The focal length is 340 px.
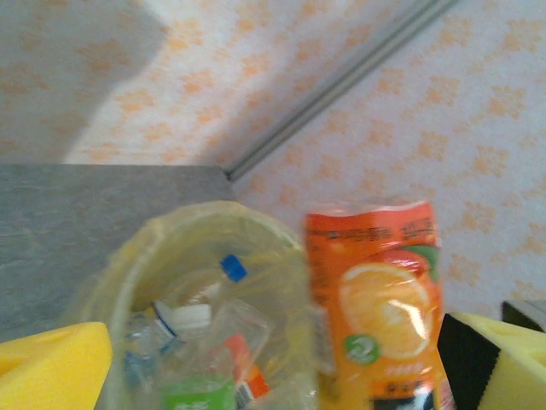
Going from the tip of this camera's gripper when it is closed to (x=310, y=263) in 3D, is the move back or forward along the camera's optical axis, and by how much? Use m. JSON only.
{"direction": "forward", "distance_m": 0.066}

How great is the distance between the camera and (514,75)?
0.507 metres

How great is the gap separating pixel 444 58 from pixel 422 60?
0.035m

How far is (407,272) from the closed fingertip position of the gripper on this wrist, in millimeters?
75

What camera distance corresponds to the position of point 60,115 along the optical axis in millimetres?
437

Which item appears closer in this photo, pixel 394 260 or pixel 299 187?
pixel 394 260

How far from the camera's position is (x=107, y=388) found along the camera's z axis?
18.1 centimetres

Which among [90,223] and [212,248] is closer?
[212,248]

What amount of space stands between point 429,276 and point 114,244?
491mm

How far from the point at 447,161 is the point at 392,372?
518 millimetres

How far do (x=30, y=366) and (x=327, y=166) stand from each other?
2.204 ft

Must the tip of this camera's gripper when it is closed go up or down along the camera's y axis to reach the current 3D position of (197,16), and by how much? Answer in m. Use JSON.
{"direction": "up", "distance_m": 0.257}

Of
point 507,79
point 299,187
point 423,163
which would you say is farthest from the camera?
point 299,187

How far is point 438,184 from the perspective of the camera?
1.917 feet

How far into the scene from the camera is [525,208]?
51.5 centimetres

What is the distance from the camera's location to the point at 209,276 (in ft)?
1.167

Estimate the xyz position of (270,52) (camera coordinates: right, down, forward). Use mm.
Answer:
(3, -234, 510)

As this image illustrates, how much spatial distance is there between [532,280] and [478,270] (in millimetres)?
73

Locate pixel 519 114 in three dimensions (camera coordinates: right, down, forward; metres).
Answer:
(0.382, -0.140, 0.508)

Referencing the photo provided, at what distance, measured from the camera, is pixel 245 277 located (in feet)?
1.299

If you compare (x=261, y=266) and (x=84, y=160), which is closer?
(x=261, y=266)

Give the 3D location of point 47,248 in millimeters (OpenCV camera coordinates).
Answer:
(-302, 58, 454)

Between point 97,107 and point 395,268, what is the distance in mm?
452

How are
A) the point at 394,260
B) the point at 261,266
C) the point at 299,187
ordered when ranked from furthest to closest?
the point at 299,187 > the point at 261,266 > the point at 394,260

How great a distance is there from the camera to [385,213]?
5.48 inches

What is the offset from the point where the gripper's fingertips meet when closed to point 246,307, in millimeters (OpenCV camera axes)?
(-25, 72, 261)

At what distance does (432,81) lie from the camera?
0.573 meters
